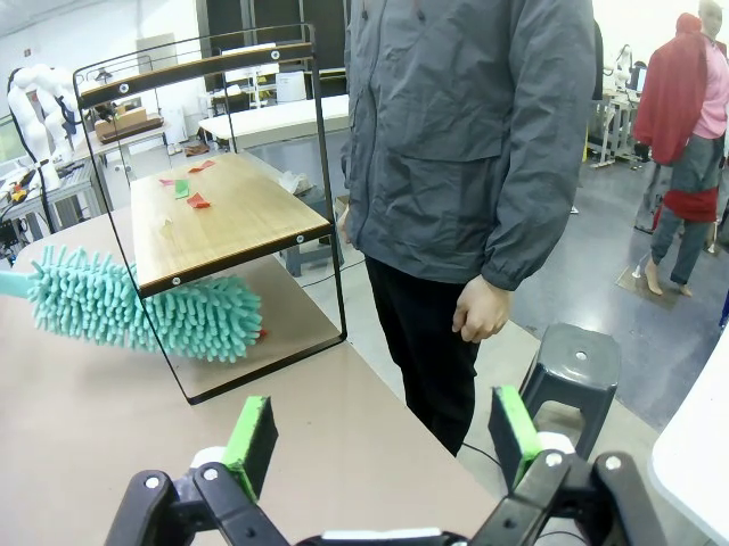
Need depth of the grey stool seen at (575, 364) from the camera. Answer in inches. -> 40.3 in
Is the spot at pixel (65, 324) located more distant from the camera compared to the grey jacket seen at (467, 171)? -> no
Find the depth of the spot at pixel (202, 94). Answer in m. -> 5.209 m
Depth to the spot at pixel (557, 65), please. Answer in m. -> 0.384 m
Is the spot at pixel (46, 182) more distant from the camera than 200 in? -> no
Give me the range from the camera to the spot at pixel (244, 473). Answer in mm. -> 104 mm
